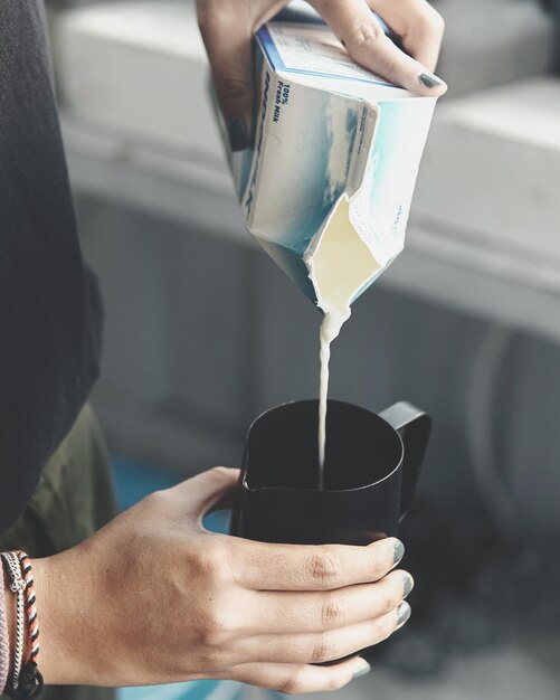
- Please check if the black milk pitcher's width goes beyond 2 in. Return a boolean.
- True
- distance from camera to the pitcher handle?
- 32.2 in.
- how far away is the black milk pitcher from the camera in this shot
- 32.6 in.
